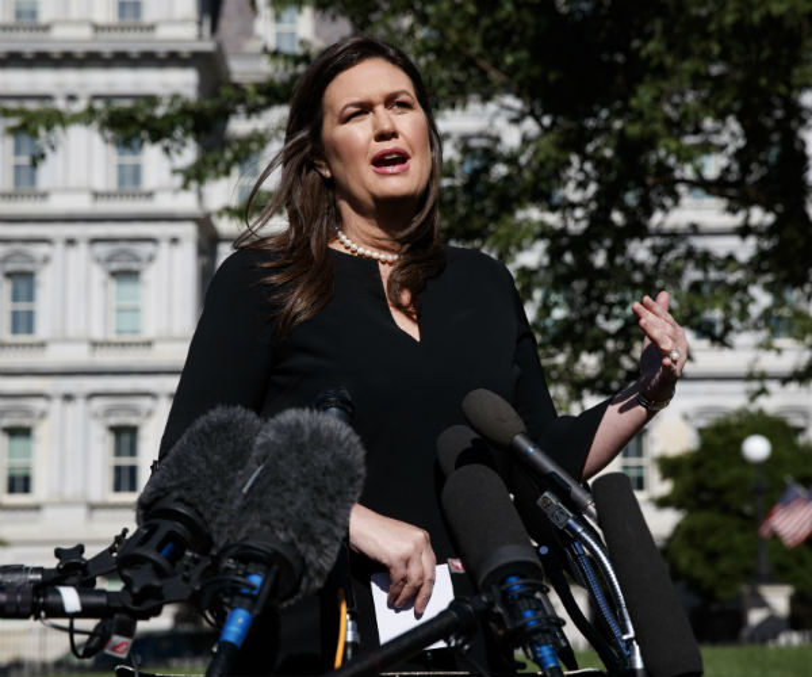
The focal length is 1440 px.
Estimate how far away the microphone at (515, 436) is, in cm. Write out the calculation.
Edge pixels: (463, 401), (594, 505)
Real size across the line of sight ≈ 29.1 cm
Apparent size = sqrt((594 - 463)^2 + (505 - 401)^2) = 167 px
Depth = focal length * real size / apparent size = 1440 * 29.1 / 167 = 250.9 cm
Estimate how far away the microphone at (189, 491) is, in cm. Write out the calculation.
Edge pixels: (222, 407), (147, 599)
Real size across the line of sight ≈ 31.6 cm
Apparent size = sqrt((222 - 147)^2 + (599 - 407)^2) = 206 px
Depth = focal length * real size / apparent size = 1440 * 31.6 / 206 = 220.9 cm
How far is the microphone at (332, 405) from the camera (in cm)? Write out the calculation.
Edge pixels: (315, 404), (353, 404)
Real size across the line of sight ≈ 6.4 cm
Apparent size = 353 - 315 = 38 px
Depth = focal length * real size / apparent size = 1440 * 6.4 / 38 = 242.5 cm
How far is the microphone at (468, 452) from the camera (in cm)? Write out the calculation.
Edge pixels: (436, 452), (495, 452)
Real size across the line of sight ≈ 10.9 cm
Apparent size = 495 - 436 = 59 px
Depth = focal length * real size / apparent size = 1440 * 10.9 / 59 = 266.0 cm
